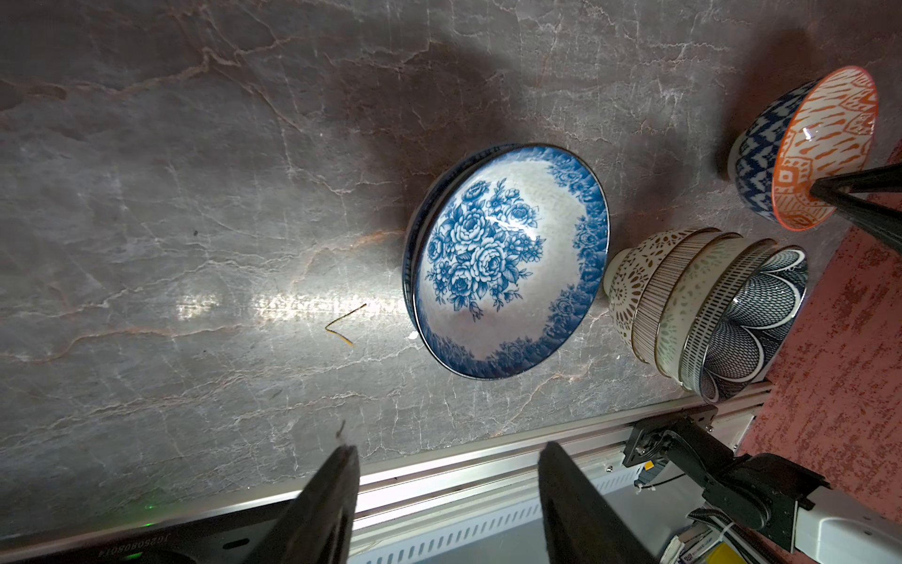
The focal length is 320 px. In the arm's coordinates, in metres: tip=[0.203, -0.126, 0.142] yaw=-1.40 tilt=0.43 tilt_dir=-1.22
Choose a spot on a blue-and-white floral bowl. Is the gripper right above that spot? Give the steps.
Blue-and-white floral bowl: pixel (512, 253)
Going straight down, the gripper lands at: (363, 287)
Offset right in the image ≈ 0.095 m
Offset up in the image ≈ 0.016 m
Image right, in the arm's axes = (cos(yaw), sin(yaw)) = (cos(-1.40), sin(-1.40)) = (0.170, -0.985)
Image up, in the arm's axes = (-sin(yaw), cos(yaw)) = (0.985, 0.170)
Move = offset right · image right + offset up · image up = 0.095 · (0.170, -0.985) + 0.016 · (0.985, 0.170) = (0.032, -0.091) m
New position = tip + move = (0.203, -0.126) + (0.032, -0.091) = (0.235, -0.217) m
Length of the move = √(0.032² + (-0.091)²) = 0.096 m
Lined up (within 0.02 m)? 0.096 ≥ 0.02, so no
